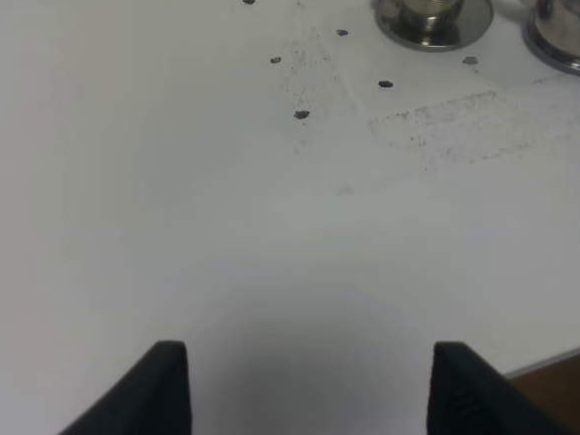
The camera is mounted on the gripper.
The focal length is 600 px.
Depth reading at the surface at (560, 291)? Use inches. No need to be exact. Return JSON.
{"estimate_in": 14}

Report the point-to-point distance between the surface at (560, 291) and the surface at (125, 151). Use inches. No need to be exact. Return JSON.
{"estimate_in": 12}

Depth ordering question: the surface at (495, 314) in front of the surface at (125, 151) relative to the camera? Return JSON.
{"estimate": true}

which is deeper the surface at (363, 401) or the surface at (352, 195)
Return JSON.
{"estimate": "surface at (352, 195)"}

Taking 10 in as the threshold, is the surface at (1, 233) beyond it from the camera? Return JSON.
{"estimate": true}

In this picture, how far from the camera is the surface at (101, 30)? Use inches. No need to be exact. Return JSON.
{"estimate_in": 20}

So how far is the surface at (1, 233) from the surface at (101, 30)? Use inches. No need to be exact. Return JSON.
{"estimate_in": 8}

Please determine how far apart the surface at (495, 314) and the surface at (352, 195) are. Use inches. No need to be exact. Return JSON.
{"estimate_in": 5}

